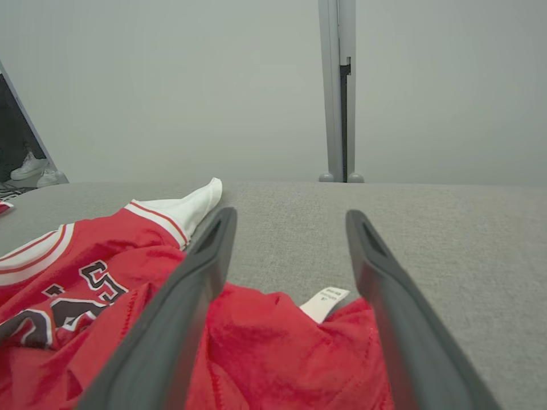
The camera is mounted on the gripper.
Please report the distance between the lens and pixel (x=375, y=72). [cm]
Pixel (x=375, y=72) sits about 52.8 cm away.
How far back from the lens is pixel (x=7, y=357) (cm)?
Approximately 18.4 cm.
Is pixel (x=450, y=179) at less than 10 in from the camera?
No.
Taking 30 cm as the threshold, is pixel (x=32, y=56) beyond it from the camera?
Yes.
